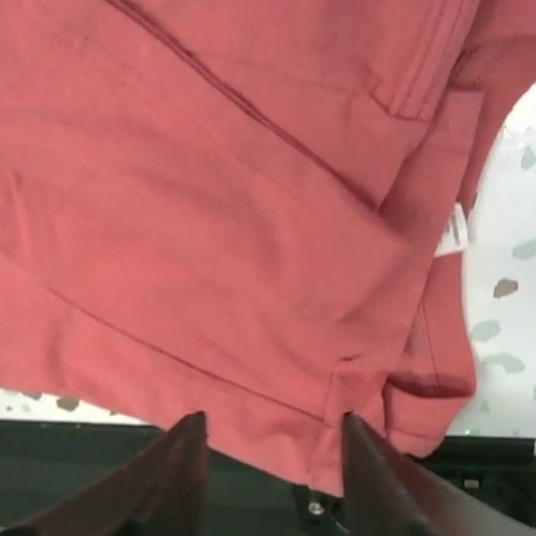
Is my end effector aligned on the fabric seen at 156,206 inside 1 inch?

No.

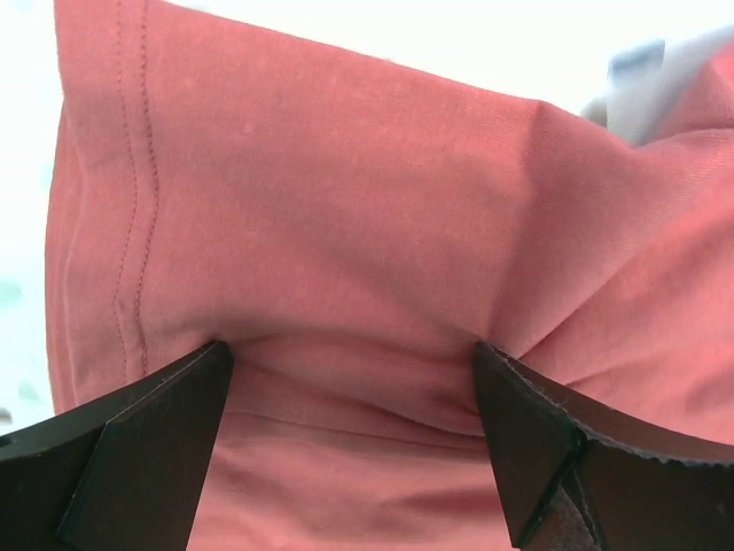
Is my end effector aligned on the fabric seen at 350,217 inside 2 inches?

Yes.

